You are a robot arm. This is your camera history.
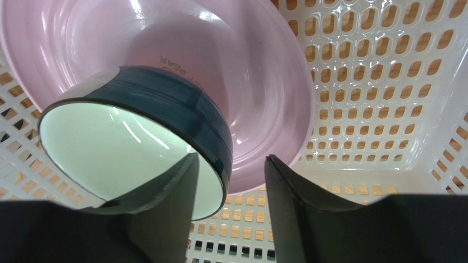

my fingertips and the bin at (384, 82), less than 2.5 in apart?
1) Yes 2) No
2
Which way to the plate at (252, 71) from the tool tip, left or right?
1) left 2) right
2
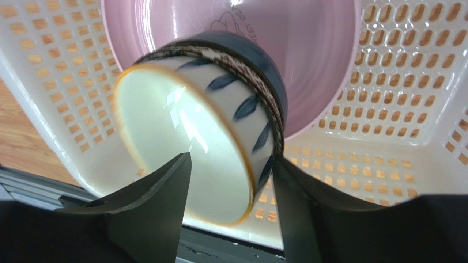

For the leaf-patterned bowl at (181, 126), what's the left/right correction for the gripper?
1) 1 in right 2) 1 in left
2
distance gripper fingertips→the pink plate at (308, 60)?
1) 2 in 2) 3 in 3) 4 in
3
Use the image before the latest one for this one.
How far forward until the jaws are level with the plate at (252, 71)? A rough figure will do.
2 in
